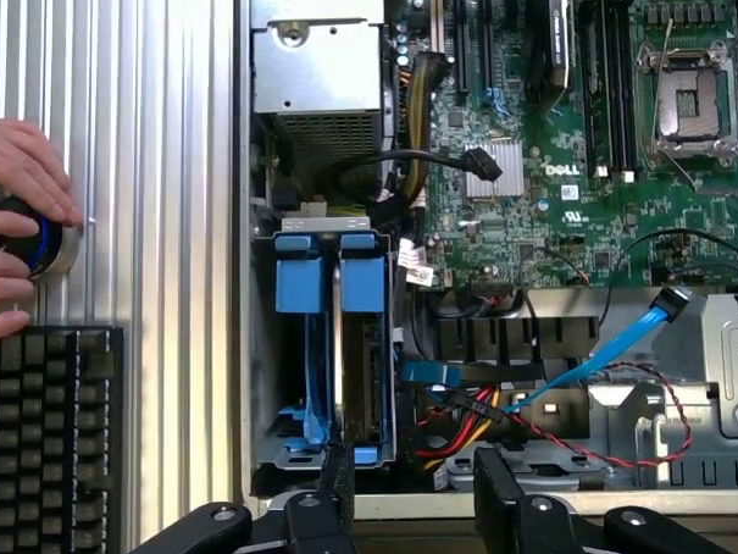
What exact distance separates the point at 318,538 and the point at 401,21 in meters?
0.398

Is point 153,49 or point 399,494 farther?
point 153,49

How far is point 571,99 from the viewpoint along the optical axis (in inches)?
15.02

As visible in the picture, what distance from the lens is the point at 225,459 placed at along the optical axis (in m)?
0.397

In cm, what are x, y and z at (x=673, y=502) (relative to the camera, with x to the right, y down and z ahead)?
(14.0, 10.3, 21.6)

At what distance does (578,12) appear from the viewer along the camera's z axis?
37.9 cm

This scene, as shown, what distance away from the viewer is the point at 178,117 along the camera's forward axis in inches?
16.44

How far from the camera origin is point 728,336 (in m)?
0.286

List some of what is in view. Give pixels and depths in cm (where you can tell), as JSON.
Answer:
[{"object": "keyboard", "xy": [53, 442], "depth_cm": 36.3}, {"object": "blue cable", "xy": [619, 344]}, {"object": "disk", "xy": [359, 298], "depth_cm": 24.0}]

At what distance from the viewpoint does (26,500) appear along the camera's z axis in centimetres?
36.6

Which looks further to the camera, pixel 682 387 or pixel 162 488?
pixel 162 488

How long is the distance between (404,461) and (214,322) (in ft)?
0.753

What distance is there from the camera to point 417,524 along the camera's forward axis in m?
0.218

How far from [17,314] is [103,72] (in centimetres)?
21.9

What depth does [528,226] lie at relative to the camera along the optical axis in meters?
0.377

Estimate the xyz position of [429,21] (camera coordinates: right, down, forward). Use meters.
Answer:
(0.049, -0.203, 0.379)

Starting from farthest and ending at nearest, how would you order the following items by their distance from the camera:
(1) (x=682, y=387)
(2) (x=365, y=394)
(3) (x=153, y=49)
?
(3) (x=153, y=49) > (1) (x=682, y=387) > (2) (x=365, y=394)

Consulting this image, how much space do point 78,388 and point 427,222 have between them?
0.299 m
